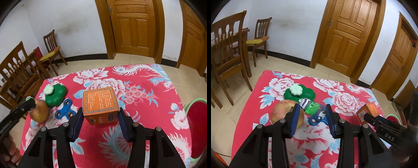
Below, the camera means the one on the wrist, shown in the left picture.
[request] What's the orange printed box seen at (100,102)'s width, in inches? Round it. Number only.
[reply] 2
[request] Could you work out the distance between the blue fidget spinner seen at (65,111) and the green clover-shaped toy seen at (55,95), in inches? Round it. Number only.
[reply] 3
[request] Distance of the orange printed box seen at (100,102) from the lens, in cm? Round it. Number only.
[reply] 11
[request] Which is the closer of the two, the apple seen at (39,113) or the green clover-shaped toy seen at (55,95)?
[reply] apple
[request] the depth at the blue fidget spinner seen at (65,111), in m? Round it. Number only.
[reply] 0.19
